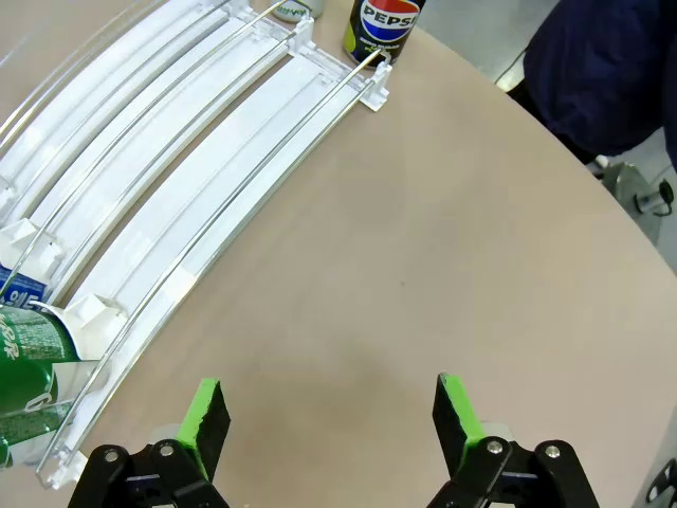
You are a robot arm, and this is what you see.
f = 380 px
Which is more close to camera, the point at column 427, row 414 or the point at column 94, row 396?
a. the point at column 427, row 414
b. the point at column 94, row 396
b
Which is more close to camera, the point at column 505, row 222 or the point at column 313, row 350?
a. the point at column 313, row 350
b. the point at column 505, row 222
a
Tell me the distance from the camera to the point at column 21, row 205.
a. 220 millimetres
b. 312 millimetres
a
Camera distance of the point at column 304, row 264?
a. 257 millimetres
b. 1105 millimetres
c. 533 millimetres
a
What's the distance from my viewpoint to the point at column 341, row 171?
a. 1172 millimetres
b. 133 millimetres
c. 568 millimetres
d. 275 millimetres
d
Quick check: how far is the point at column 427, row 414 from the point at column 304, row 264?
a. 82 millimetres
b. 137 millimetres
b
